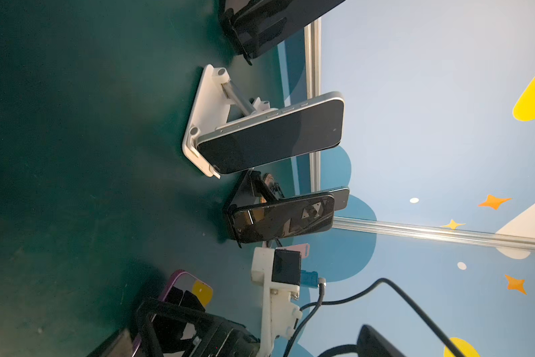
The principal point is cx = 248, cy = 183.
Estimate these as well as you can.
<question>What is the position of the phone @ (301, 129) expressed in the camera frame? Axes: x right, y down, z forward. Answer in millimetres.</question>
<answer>[57, -71, 220]</answer>
